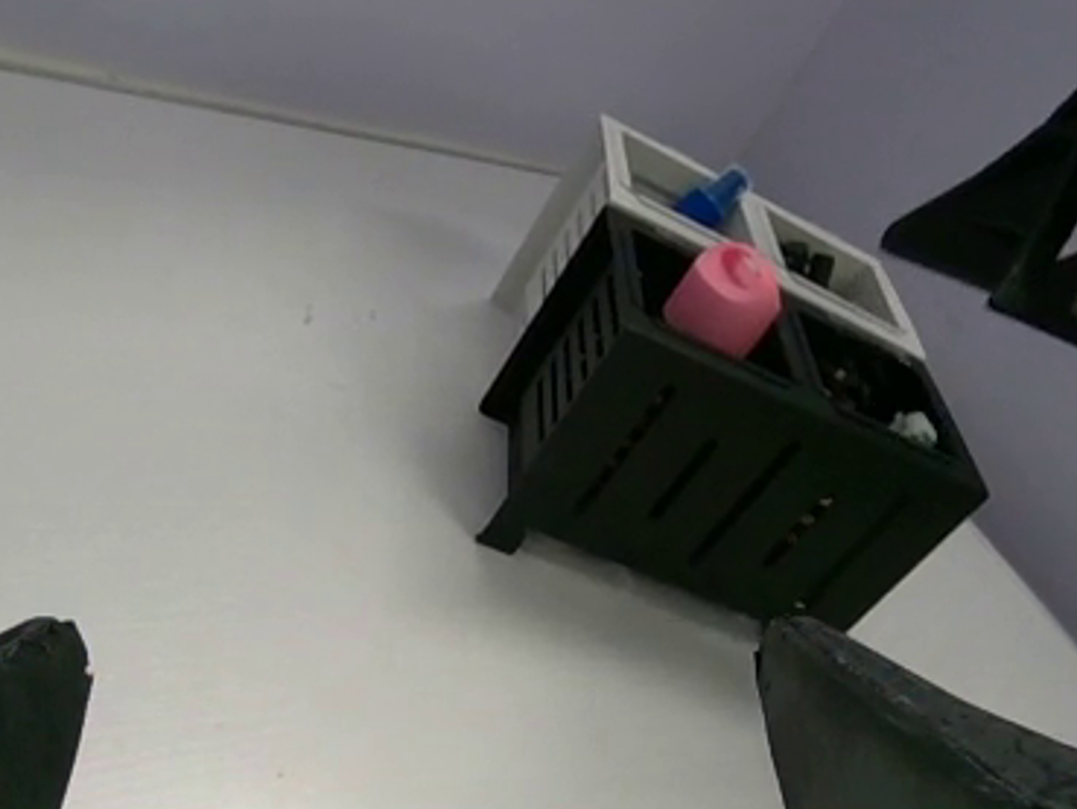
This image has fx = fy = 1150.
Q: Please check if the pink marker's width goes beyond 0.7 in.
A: Yes
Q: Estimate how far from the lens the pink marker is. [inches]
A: Approx. 18.4 in
